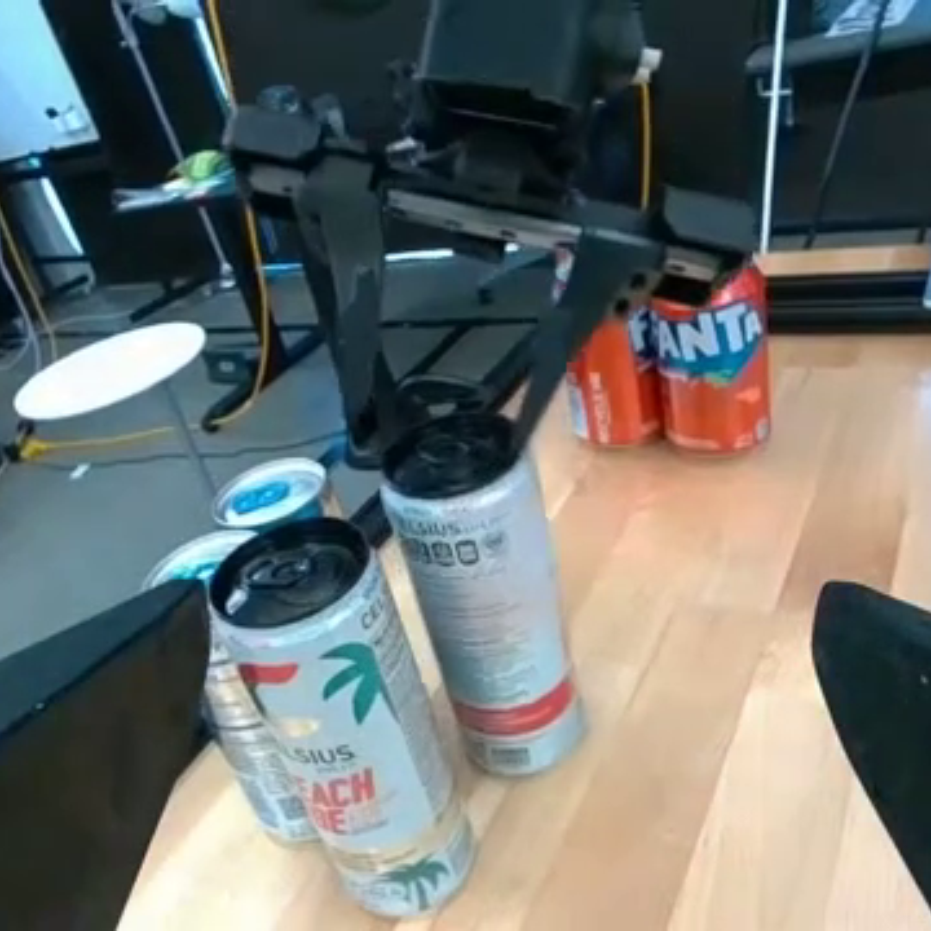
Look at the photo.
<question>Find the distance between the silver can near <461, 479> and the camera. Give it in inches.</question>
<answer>Around 11.9 in</answer>
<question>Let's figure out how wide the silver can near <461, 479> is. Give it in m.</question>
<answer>Around 0.053 m</answer>
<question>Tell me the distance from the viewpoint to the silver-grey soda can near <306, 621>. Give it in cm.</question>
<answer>Around 25.7 cm</answer>
